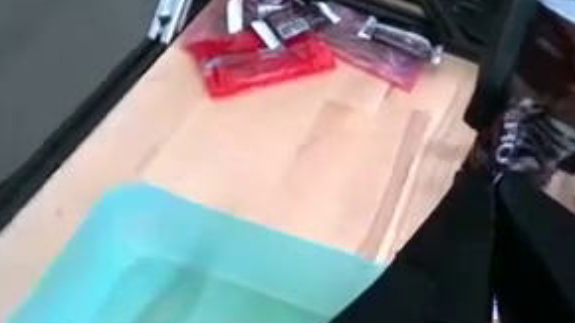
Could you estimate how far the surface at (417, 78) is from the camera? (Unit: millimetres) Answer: 568 millimetres
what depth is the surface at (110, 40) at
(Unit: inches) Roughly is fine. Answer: 69 inches
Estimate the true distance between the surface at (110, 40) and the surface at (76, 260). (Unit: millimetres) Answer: 1438 millimetres
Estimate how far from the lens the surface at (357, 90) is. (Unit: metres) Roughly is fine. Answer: 0.56 metres
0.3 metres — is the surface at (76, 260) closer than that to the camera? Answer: nope
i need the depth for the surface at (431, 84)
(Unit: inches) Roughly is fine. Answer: 22 inches
